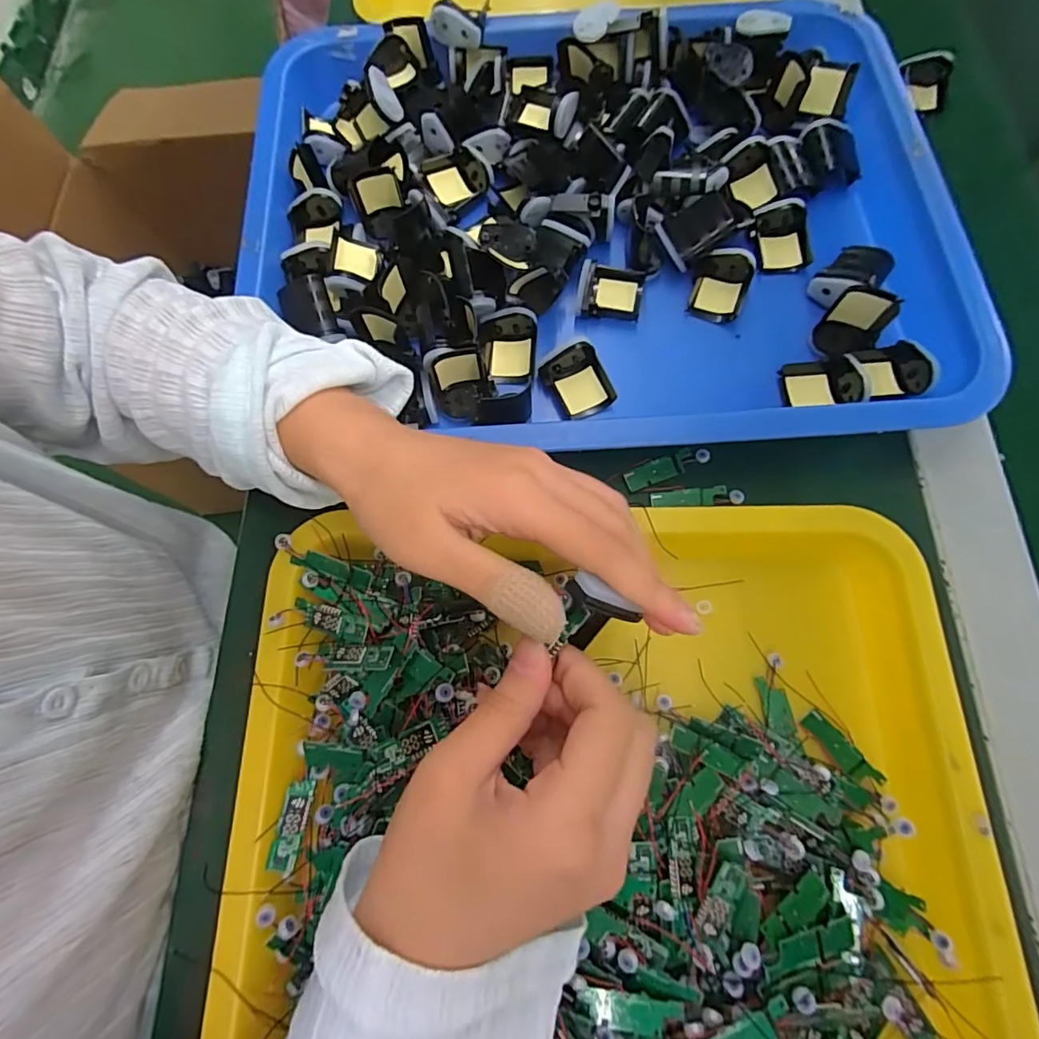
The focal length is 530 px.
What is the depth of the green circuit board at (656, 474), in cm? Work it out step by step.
Opposite edges: (621, 479), (685, 466)
Actual size: about 3.9 cm
Size in pixels = sqrt((685 - 621)^2 + (479 - 466)^2) = 65 px
Distance = focal length * actual size / size in pixels = 530 * 3.9 / 65 = 31.8 cm
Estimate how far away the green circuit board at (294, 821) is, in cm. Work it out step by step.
Opposite edges: (308, 776), (280, 877)
Actual size: about 4.7 cm
Size in pixels = sqrt((308 - 280)^2 + (877 - 776)^2) = 105 px
Distance = focal length * actual size / size in pixels = 530 * 4.7 / 105 = 23.7 cm
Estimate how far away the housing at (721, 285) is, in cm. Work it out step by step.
Opposite edges: (721, 248), (721, 324)
Actual size: about 4.9 cm
Size in pixels = 324 - 248 = 76 px
Distance = focal length * actual size / size in pixels = 530 * 4.9 / 76 = 34.2 cm
